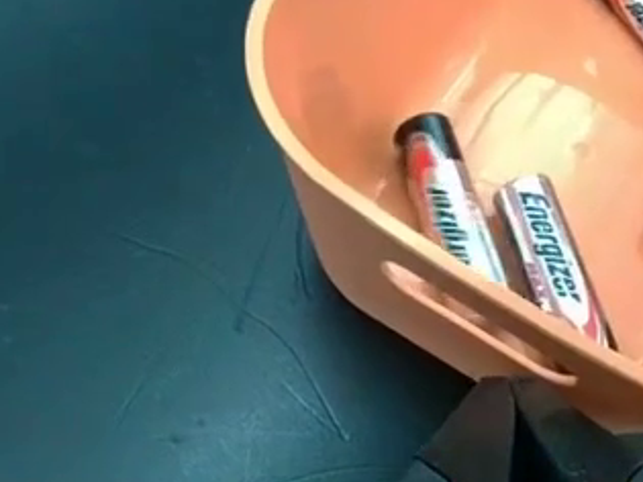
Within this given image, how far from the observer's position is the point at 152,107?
7.31 inches

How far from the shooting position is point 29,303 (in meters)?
0.157

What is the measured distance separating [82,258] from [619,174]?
14.0 centimetres

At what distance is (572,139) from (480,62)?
0.035 metres

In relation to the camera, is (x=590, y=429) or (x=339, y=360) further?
(x=339, y=360)

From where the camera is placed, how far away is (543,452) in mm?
74

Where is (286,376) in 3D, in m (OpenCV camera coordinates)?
(-0.007, 0.031, 0.150)

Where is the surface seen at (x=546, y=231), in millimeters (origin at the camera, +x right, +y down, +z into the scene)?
(53, -2, 152)

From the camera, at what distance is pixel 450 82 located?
18.6 cm

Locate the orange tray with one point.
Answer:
(403, 150)

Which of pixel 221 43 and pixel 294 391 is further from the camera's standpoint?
pixel 221 43

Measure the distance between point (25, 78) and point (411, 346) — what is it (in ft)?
0.392

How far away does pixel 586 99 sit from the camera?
189mm

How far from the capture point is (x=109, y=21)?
7.86 inches

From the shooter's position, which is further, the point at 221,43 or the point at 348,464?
the point at 221,43

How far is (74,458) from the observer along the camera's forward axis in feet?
0.461

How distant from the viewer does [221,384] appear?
5.86 inches
